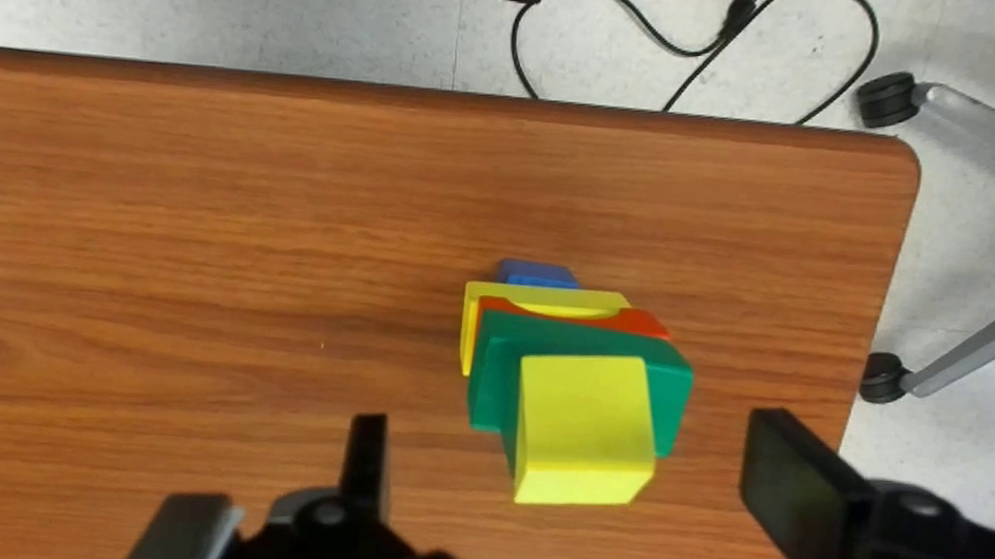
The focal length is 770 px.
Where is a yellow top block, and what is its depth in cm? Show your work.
Position in the image: (586, 421)
Edge pixels: (584, 357), (584, 503)
Size in the image = 503 - 357 = 146 px
Actual size ≈ 3.2 cm
Depth = focal length × actual size / size in the image = 770 × 3.2 / 146 = 16.9 cm
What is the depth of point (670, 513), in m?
0.35
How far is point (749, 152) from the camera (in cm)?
30.3
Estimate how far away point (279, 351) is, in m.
0.33
